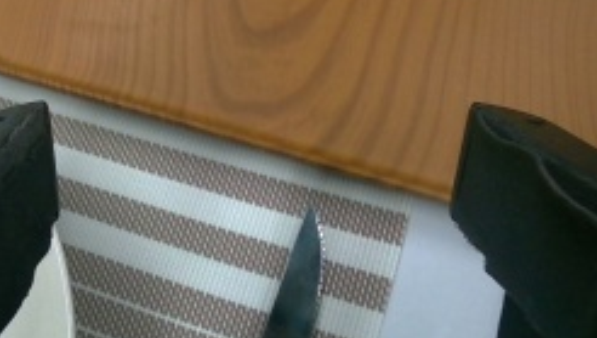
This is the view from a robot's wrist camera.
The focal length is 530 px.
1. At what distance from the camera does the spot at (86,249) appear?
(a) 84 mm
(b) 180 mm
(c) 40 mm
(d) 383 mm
(b) 180 mm
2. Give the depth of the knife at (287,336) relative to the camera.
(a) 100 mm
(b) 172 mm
(b) 172 mm
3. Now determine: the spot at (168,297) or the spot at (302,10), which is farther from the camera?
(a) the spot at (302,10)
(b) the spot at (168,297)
(a) the spot at (302,10)
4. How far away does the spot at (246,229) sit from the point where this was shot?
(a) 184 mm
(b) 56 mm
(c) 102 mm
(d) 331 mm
(a) 184 mm
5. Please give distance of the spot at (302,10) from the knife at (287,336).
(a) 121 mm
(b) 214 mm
(a) 121 mm
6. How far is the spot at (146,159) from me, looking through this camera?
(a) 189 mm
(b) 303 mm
(a) 189 mm
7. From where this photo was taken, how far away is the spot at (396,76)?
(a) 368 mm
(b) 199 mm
(b) 199 mm
